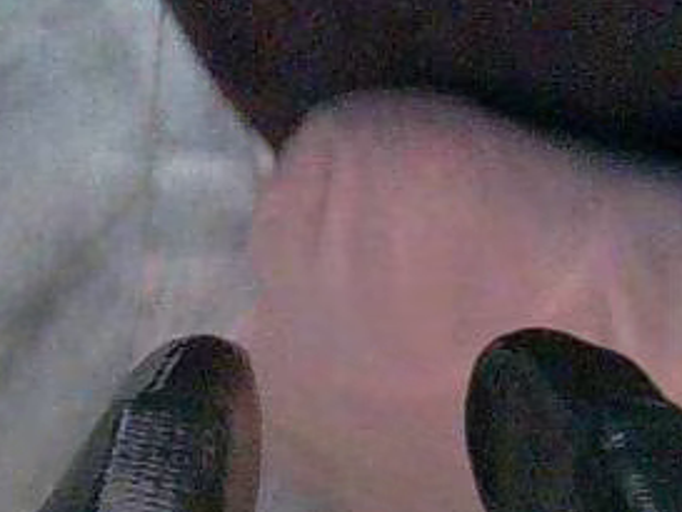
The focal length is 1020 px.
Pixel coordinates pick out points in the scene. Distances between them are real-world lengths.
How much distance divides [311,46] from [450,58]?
48 mm

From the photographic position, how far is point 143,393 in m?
0.076

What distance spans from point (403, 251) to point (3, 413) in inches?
16.16

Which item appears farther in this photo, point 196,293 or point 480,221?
point 196,293

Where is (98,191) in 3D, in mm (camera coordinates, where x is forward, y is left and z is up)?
(708, 171, 45)

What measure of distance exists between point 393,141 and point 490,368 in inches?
10.55

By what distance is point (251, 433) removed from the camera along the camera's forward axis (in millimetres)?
91

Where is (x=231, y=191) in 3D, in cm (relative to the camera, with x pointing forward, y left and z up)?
(70.5, 7.8, 4.4)

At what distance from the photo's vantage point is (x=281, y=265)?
387 millimetres

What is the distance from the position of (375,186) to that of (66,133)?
41.9cm

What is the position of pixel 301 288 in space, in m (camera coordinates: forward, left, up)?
(0.386, 0.016, -0.013)

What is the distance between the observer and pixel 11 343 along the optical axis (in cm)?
68.4

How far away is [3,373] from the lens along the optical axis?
679 mm

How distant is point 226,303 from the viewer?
0.684 m

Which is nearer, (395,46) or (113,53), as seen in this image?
(395,46)

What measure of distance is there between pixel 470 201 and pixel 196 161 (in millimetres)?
381

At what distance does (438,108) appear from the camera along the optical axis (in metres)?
0.368

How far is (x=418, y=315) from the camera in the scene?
37.7 centimetres

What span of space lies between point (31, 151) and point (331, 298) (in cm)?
40.9

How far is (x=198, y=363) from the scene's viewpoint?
3.26 inches
